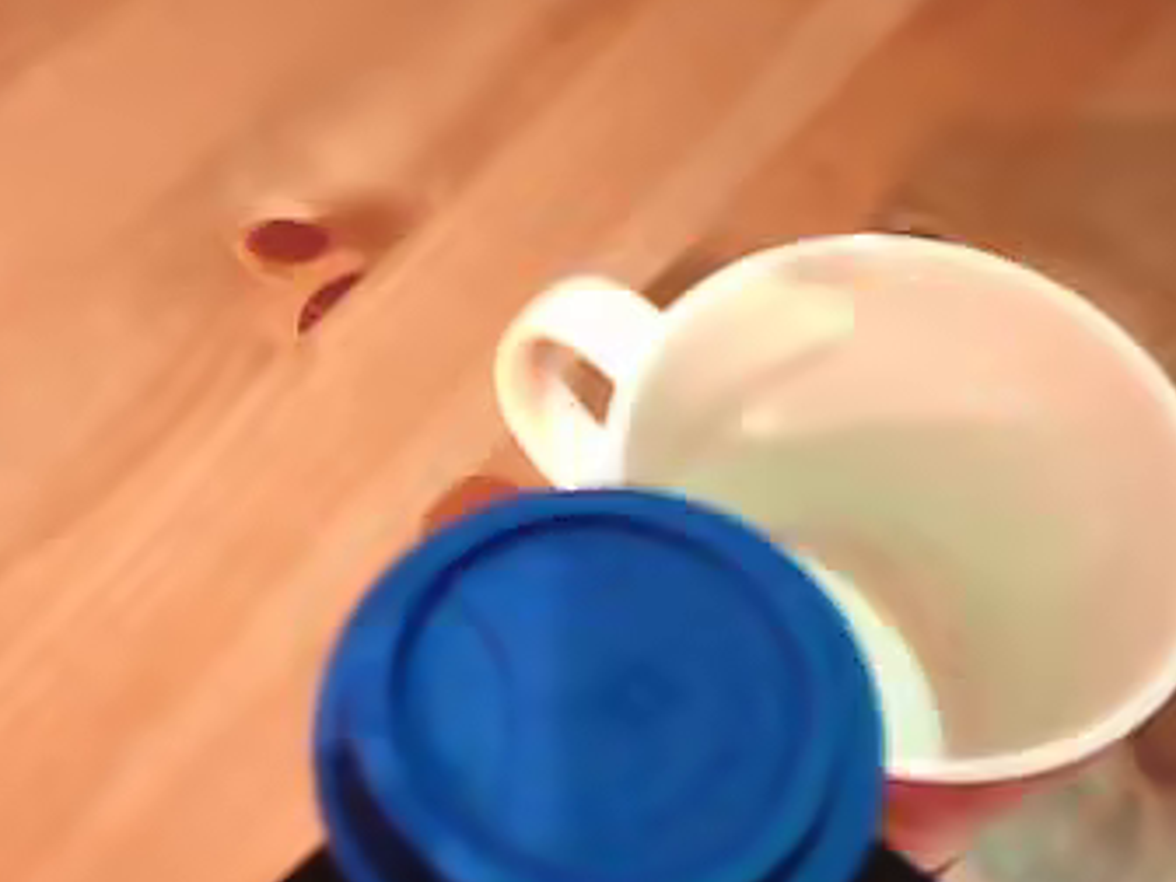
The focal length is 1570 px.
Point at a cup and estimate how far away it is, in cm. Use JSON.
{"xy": [925, 414], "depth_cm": 24.6}
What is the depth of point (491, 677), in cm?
9.4
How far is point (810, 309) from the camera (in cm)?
23.2
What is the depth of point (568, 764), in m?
0.091
